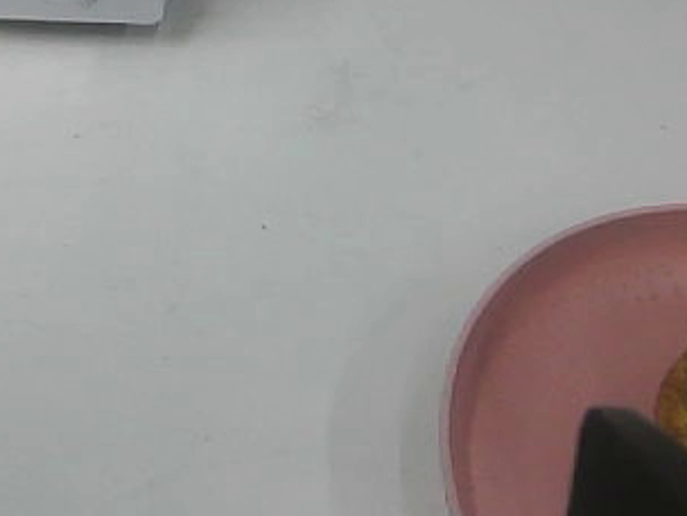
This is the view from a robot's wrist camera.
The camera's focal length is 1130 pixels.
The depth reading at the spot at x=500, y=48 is 20.7 inches.
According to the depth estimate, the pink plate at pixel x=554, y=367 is 16.2 inches from the camera.
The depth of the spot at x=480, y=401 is 15.7 inches.
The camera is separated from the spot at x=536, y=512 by 14.9 inches.
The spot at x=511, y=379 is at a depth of 16.0 inches.
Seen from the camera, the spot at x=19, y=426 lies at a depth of 15.8 inches.
